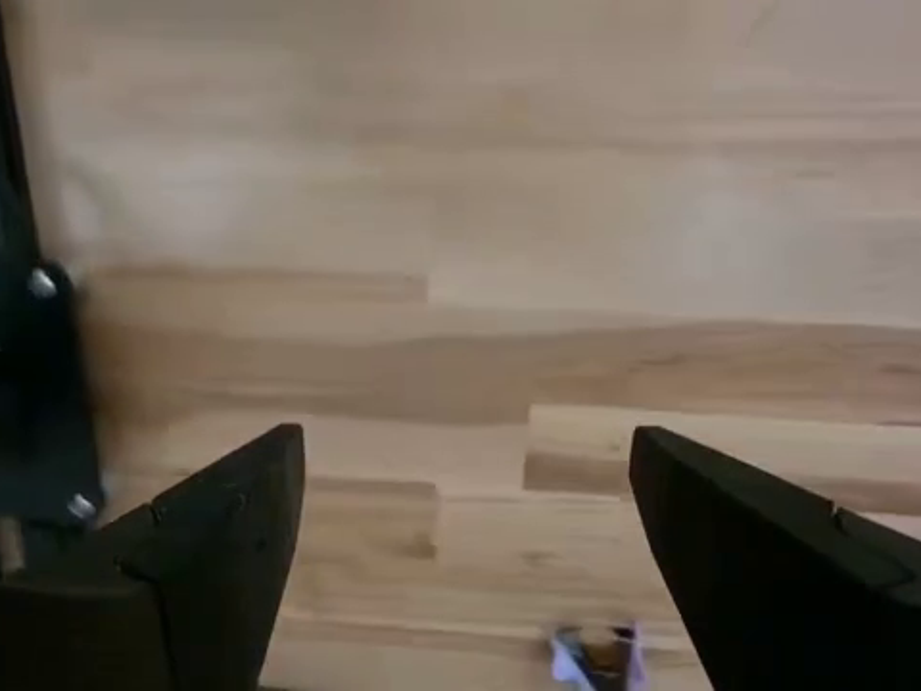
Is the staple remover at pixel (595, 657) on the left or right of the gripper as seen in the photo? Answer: right
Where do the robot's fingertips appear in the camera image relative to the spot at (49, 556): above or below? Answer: above
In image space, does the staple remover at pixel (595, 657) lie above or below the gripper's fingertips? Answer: below
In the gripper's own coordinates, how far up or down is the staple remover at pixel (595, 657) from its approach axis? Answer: down by 21.0 cm
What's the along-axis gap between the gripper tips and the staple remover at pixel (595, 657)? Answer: around 15.8 cm
